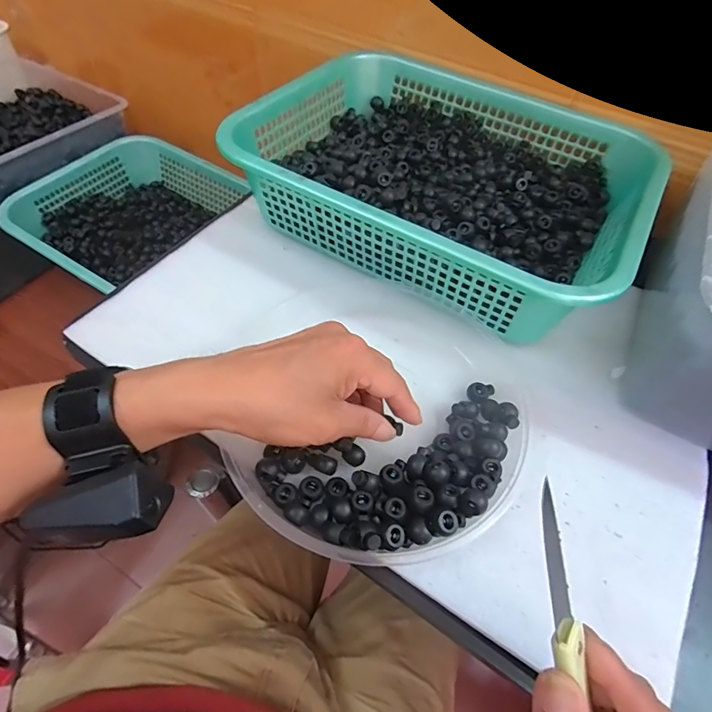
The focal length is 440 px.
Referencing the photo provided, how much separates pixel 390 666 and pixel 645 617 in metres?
0.233

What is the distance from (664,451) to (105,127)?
0.939 metres

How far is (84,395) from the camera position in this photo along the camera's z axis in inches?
9.14

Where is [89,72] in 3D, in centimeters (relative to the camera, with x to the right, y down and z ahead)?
(-62.1, -66.1, 101.7)

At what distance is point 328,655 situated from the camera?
0.428 m

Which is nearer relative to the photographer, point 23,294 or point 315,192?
point 315,192

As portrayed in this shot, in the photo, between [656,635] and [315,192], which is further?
[315,192]

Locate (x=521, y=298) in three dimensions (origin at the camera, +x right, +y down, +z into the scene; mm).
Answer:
(130, -45, 343)

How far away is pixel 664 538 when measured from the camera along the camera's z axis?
11.97 inches

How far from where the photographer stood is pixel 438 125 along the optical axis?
0.533 meters

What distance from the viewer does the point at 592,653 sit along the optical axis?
0.204 metres

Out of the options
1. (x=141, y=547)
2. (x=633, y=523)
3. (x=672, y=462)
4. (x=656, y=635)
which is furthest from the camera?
(x=141, y=547)

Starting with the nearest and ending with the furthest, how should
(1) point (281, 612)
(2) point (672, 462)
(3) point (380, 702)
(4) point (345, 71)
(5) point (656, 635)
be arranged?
(5) point (656, 635) < (2) point (672, 462) < (3) point (380, 702) < (1) point (281, 612) < (4) point (345, 71)

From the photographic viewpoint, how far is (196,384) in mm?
240

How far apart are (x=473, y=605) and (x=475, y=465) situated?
9.0 cm

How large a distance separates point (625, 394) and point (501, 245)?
178mm

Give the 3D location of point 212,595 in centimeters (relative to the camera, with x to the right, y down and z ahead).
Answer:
(-13.9, 23.2, 42.1)

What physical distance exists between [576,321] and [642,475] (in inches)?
5.91

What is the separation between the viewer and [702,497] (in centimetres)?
32.5

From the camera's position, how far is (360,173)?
0.443 m

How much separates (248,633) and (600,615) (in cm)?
29.7

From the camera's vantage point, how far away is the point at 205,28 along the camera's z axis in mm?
1057

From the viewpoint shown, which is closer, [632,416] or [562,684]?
[562,684]
